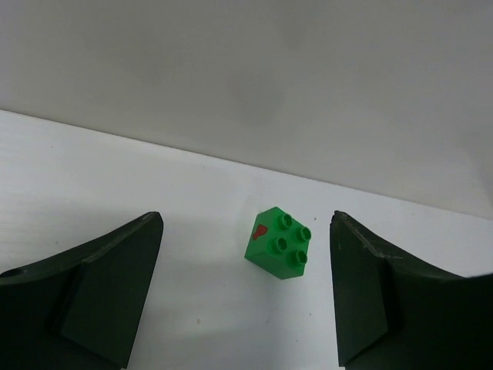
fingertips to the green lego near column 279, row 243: 0.04 m
